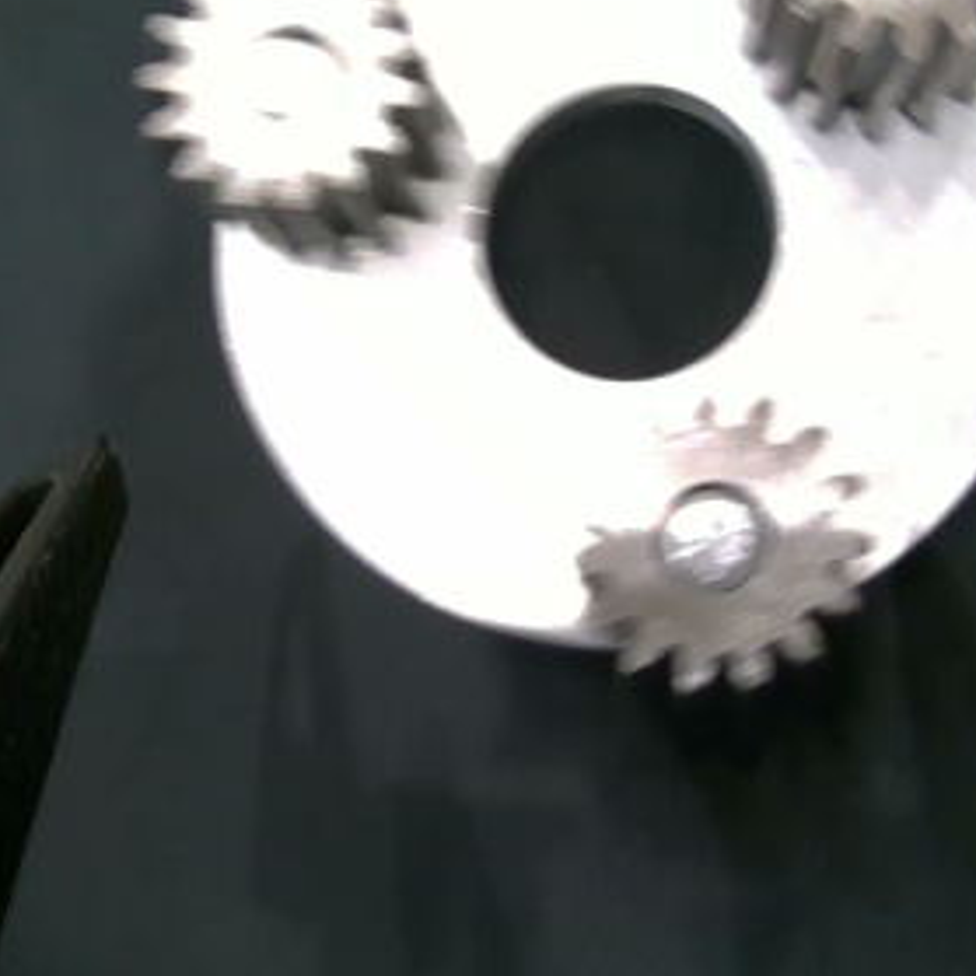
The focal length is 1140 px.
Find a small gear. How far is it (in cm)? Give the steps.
Location: (302, 117)
Opposite edges: (184, 177), (405, 29)
Size in the image = sqrt((405 - 184)^2 + (177 - 29)^2) = 266 px
Actual size ≈ 4.0 cm
Distance from the camera = focal length * actual size / size in the image = 1140 * 4.0 / 266 = 17.1 cm
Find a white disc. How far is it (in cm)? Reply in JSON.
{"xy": [456, 449], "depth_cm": 18.9}
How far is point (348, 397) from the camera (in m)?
0.192
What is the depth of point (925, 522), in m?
0.182
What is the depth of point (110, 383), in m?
0.209
